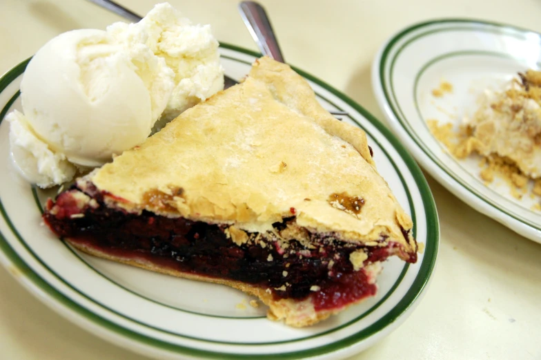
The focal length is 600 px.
Please estimate the real-world length of the berry pie slice at <248, 201>, taking its longest visible dimension.
Approx. 12.1 cm.
To grasp the berry pie slice at <248, 201>, what opening width is needed?
Approx. 7.7 cm.
need width of the scoop of vanilla ice cream at <85, 104>
Approx. 5.5 cm.
Longest side of the dark berry filling at <220, 250> — how long?
Approx. 12.4 cm.
